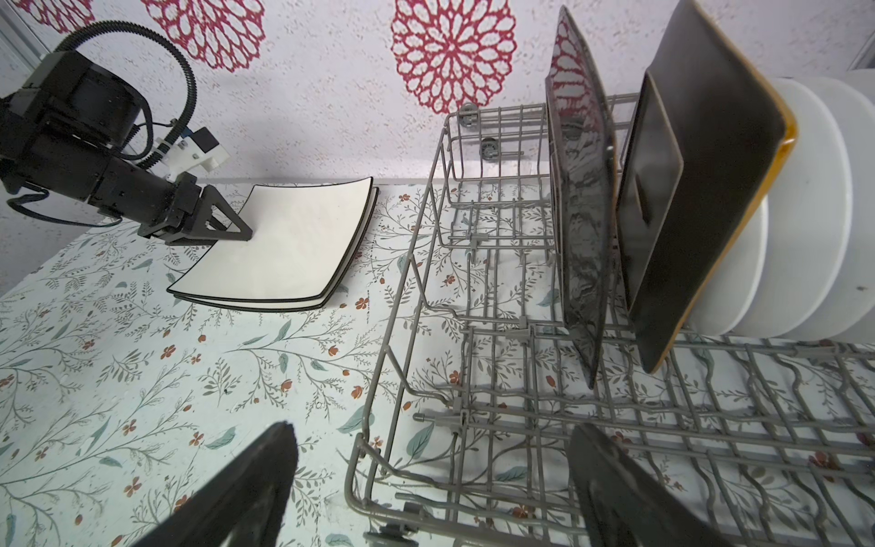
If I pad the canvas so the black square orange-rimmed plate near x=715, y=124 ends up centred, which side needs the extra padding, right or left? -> right
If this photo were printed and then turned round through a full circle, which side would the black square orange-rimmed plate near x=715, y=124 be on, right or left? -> right
